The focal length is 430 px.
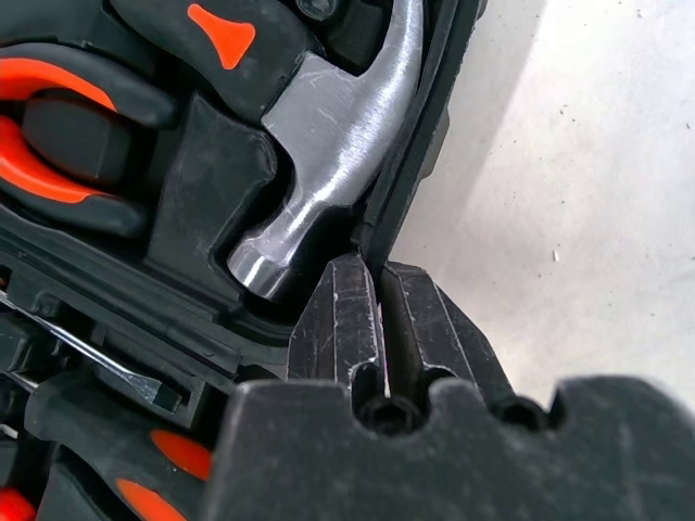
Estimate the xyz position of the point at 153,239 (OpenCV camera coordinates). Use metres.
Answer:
(-0.056, -0.006, 0.126)

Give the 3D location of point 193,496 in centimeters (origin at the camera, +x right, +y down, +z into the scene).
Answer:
(-4.5, 7.3, 12.8)

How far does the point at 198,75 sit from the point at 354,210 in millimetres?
61

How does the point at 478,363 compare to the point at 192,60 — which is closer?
the point at 478,363

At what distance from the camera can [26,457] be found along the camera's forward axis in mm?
163

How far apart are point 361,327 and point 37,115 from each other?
131 millimetres

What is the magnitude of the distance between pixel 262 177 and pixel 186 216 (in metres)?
0.026

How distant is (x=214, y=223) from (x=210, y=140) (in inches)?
0.88

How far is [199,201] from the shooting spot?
0.119 meters

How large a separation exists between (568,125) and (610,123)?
1.1 cm

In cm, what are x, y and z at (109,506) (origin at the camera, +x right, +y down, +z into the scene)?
(-7.8, 8.3, 14.0)

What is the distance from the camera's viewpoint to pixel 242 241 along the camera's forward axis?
0.384ft

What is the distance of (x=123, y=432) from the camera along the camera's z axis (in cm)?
13.8

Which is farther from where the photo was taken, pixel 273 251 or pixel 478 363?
pixel 273 251

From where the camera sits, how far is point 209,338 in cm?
12.3

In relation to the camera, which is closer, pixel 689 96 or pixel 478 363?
pixel 478 363

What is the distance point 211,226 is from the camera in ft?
0.392

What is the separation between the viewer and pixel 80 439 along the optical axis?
13.8 centimetres

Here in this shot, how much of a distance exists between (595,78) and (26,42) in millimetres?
162

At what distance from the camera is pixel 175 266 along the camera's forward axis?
0.126 metres

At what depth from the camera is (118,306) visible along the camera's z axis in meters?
0.132
